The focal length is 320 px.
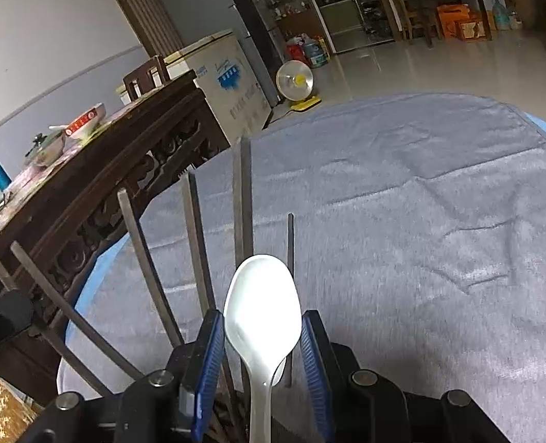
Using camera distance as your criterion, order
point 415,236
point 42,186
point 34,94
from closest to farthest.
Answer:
point 415,236 < point 42,186 < point 34,94

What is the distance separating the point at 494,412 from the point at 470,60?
3334mm

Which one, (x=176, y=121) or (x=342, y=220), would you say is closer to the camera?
(x=342, y=220)

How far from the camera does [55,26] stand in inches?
54.94

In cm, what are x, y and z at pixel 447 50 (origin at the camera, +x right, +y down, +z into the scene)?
(197.2, -193.4, 278.2)

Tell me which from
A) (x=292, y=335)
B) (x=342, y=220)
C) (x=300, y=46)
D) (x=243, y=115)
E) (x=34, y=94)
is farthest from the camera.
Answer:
(x=300, y=46)

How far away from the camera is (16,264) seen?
404 mm

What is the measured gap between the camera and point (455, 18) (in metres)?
2.876

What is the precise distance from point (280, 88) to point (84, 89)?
1.600 meters

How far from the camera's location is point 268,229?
444mm

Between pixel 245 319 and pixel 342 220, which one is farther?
pixel 342 220

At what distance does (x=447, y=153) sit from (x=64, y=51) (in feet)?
7.067

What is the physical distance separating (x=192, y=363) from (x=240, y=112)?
2.293 metres

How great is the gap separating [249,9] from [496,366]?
3436 millimetres

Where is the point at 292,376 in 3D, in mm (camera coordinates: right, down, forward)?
(18, 139, 260)

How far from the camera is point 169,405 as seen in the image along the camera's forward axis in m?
0.067

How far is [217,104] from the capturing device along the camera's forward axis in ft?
6.225

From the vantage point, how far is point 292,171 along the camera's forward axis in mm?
543

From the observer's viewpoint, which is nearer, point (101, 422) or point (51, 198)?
point (101, 422)

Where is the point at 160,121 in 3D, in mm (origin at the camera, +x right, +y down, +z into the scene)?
(-307, -280, 802)

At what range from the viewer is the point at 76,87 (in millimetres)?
1576

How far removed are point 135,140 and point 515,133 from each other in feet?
2.615

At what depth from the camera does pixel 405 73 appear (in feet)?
8.550
